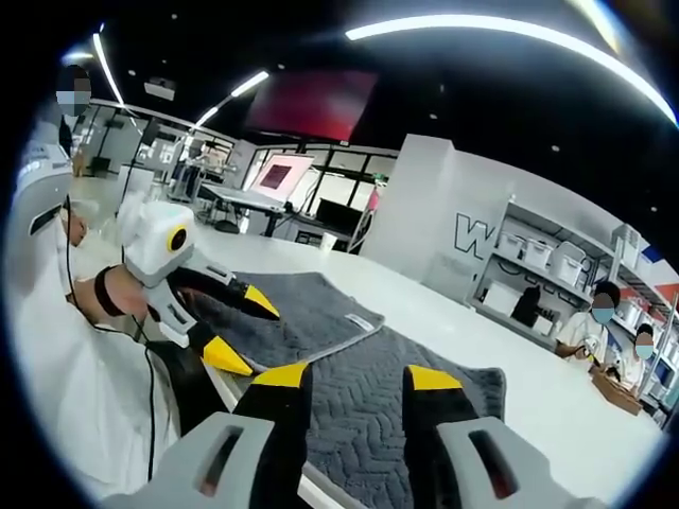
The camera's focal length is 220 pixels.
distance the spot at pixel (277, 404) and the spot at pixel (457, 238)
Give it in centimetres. 302.6 centimetres.
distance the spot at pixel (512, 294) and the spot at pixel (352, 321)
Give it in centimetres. 236.1 centimetres.
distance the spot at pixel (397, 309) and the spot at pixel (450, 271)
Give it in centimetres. 236.2 centimetres.
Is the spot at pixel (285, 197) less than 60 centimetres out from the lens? No.
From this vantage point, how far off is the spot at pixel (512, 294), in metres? 1.961 metres.
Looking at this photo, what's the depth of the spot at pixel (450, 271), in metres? 2.673 metres.
